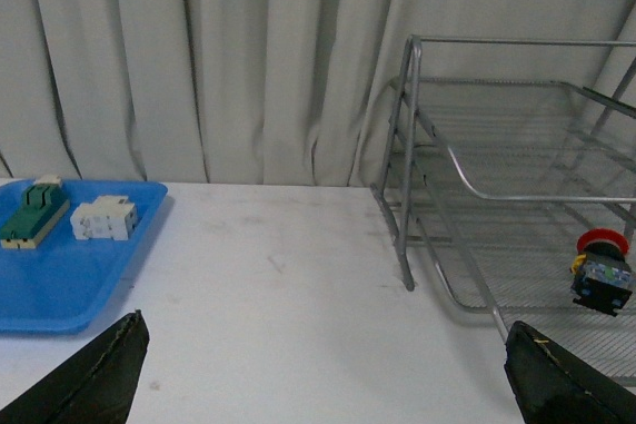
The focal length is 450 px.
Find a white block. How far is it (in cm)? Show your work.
Location: (105, 218)
Endpoints: (71, 216), (137, 218)
Apparent span = sqrt((137 - 71)^2 + (218 - 216)^2) = 66 px
Actual span: about 8.5 cm
Distance from the camera = focal length * actual span / apparent span = 450 * 8.5 / 66 = 58.0 cm
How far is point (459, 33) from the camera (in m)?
0.61
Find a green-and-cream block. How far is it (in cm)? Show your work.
Location: (33, 214)
Endpoints: (9, 249), (59, 183)
Apparent span = sqrt((59 - 9)^2 + (249 - 183)^2) = 83 px
Actual span: about 12.0 cm
Distance from the camera = focal length * actual span / apparent span = 450 * 12.0 / 83 = 65.1 cm
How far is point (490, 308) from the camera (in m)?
0.34
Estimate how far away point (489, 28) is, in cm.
60.8
